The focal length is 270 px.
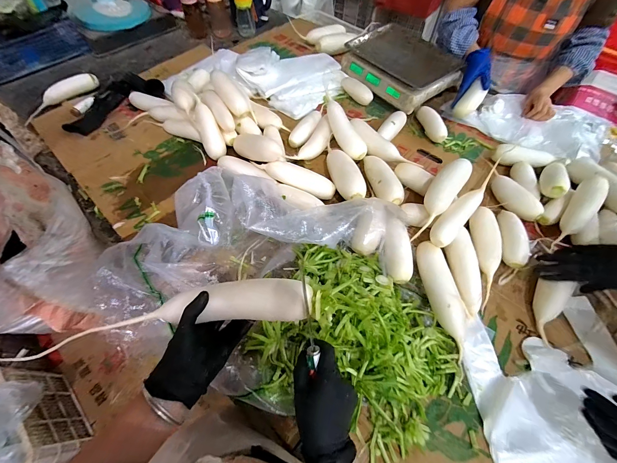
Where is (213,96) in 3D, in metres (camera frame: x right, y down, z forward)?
(-0.276, -0.390, 0.789)

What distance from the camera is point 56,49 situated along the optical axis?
1027 mm

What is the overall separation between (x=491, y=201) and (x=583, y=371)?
0.398m

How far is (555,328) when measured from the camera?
0.531 meters

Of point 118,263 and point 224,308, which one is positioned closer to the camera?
point 224,308

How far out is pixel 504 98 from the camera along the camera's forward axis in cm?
93.8

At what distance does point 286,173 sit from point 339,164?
0.446 ft

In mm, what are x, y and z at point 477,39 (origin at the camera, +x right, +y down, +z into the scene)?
(541, -615, 875)

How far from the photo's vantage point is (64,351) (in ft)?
4.261

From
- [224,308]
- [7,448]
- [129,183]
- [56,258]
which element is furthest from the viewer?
[7,448]

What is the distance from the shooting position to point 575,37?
0.884m

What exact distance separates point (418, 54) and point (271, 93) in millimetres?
530

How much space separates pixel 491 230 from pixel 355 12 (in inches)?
98.09

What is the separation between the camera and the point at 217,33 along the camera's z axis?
1220 millimetres

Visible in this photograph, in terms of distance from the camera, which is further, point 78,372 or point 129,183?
point 78,372

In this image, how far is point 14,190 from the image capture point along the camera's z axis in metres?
0.507

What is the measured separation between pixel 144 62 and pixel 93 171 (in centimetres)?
61.9

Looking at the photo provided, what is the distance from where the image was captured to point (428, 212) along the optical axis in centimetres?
60.0

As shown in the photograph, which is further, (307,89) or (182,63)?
(182,63)

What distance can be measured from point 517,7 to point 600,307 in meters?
0.858

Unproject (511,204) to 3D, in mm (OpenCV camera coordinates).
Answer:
(508, -69, 685)

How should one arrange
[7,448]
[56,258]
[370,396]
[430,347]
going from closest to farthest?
[370,396]
[430,347]
[56,258]
[7,448]

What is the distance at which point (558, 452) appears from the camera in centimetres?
43.1
